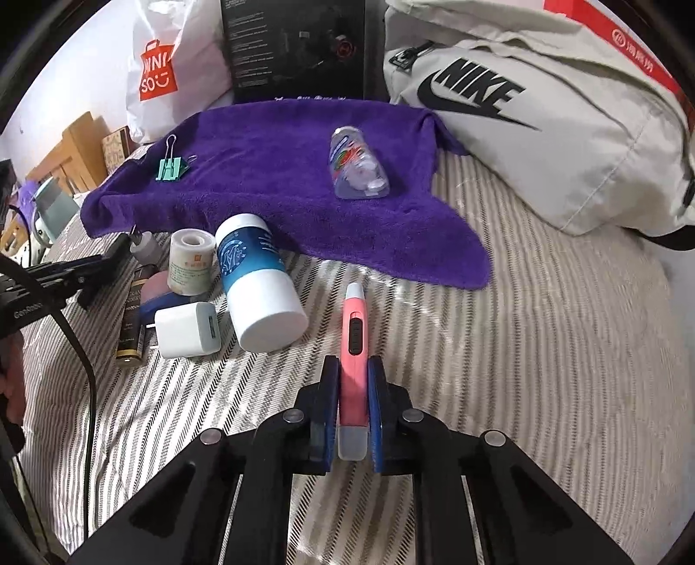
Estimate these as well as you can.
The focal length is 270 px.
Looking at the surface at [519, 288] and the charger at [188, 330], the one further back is the surface at [519, 288].
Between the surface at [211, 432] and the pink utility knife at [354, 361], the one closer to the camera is the surface at [211, 432].
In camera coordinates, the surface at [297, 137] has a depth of 25.5 centimeters.
